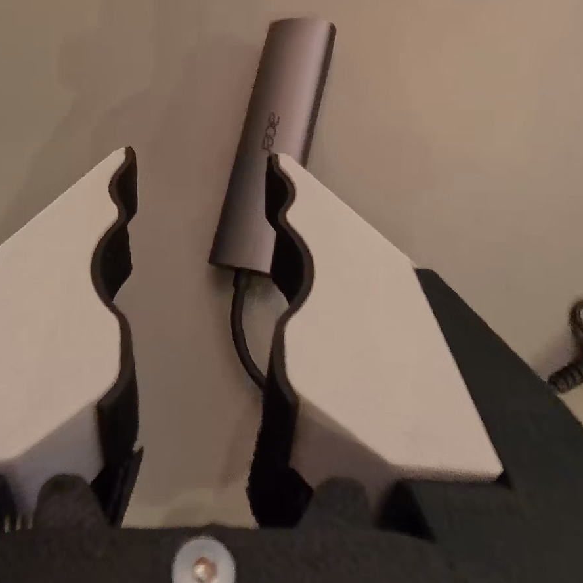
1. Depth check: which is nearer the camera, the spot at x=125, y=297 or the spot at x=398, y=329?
The spot at x=398, y=329.
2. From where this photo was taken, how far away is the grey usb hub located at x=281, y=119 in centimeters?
20.4 cm.
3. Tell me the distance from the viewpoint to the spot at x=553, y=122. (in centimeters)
21.5 cm.
